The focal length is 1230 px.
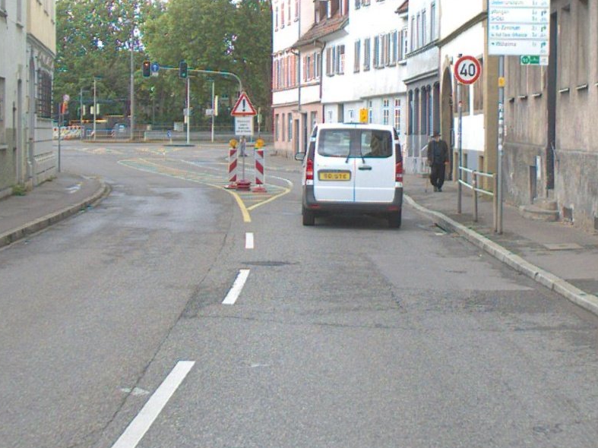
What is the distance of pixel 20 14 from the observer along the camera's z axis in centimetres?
3465

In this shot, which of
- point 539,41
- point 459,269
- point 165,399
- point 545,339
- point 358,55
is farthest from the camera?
point 358,55

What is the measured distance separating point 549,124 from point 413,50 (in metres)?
29.0

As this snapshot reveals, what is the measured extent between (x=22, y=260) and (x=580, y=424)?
11335 mm

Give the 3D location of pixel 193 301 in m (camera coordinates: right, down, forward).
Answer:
(-1.03, 0.72, 12.20)

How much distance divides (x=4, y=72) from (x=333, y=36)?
39.9 meters

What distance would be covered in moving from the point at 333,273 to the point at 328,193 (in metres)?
7.24

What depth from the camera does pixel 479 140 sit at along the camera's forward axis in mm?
33780

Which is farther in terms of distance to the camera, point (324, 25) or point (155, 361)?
point (324, 25)

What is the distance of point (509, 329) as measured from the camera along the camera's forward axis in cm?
1069

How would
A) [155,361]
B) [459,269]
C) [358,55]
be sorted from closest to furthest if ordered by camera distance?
1. [155,361]
2. [459,269]
3. [358,55]

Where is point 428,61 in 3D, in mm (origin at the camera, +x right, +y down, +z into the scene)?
(5014, -5998, 47029)

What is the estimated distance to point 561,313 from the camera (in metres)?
11.8

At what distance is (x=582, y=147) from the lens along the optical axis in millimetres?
20425

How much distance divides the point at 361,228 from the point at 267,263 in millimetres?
7465

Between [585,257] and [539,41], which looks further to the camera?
[539,41]

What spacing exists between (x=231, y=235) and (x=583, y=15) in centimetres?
695

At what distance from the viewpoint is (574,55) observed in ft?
68.9

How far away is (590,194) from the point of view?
65.0 ft

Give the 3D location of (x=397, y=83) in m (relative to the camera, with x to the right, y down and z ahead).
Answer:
(4.67, -6.34, 57.89)

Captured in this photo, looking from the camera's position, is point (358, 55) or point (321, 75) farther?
point (321, 75)

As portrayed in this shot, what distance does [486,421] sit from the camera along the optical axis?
7072 millimetres

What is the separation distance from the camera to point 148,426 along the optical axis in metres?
6.89
